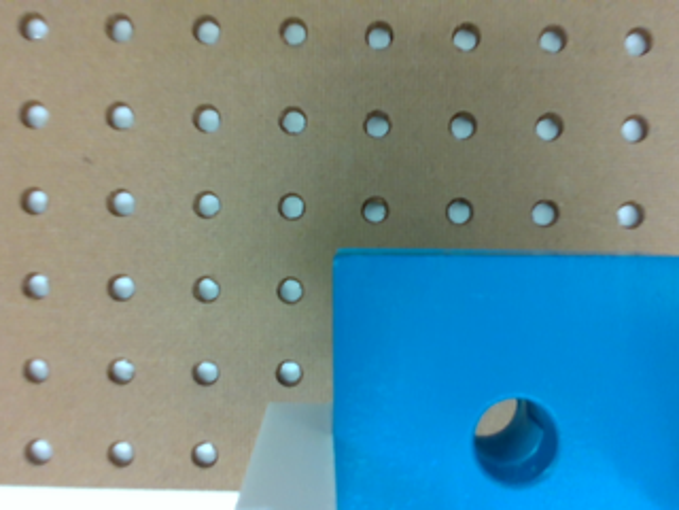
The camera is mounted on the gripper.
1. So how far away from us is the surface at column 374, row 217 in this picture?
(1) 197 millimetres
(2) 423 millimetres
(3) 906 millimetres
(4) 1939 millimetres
(1)
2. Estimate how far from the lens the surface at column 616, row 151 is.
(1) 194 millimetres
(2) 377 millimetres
(1)
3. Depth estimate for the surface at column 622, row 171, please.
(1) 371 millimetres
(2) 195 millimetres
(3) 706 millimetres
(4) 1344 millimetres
(2)
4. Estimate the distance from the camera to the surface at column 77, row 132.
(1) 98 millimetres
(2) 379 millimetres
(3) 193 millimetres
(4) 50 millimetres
(3)
